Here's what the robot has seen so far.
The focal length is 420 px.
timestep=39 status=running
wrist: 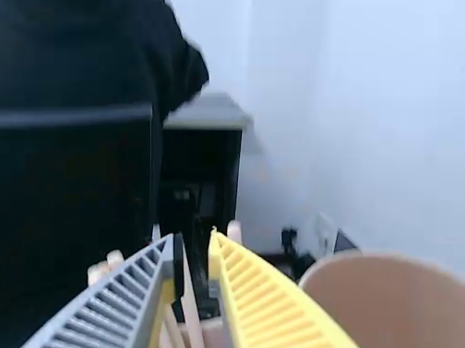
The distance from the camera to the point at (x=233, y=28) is one thousand one hundred sixty-five millimetres.
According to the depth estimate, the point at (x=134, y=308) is ninety-five millimetres from the camera.
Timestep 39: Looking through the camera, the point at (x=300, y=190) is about one thousand two hundred ninety-four millimetres away.
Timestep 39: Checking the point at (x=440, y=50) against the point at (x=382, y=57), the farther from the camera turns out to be the point at (x=382, y=57).
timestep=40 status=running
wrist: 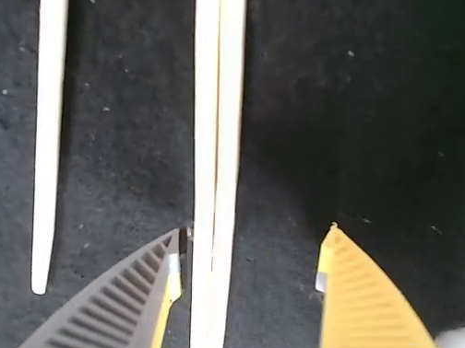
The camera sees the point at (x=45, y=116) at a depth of one hundred fourteen millimetres.
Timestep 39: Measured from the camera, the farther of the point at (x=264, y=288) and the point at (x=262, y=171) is the point at (x=262, y=171).
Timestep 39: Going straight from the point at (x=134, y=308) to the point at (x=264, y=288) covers thirty-one millimetres.
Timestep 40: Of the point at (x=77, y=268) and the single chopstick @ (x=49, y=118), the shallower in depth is the single chopstick @ (x=49, y=118).
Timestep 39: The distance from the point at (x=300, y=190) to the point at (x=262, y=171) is one hundred twenty-nine millimetres.
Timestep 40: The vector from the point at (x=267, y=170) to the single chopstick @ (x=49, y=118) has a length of sixty-four millimetres.
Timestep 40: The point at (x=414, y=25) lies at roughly one hundred nine millimetres from the camera.
